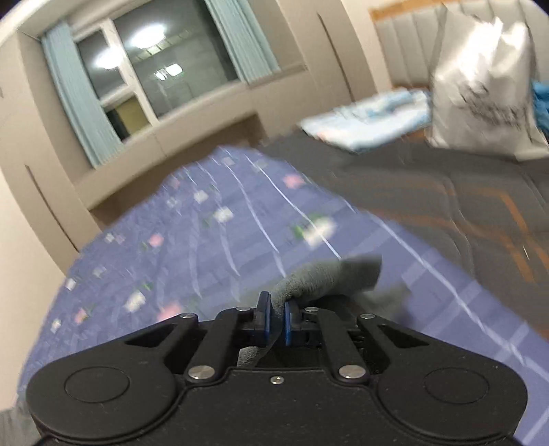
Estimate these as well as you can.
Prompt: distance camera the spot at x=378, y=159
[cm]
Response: 56.9

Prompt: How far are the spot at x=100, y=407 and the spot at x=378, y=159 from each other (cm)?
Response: 64.2

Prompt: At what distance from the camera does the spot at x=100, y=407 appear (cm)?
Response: 3.5

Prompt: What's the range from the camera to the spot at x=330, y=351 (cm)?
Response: 6.8

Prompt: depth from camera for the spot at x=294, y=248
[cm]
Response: 34.6

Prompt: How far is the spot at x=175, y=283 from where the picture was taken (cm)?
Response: 39.5

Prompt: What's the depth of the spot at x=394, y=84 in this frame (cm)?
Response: 122.4

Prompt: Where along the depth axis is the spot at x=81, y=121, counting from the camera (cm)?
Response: 144.7

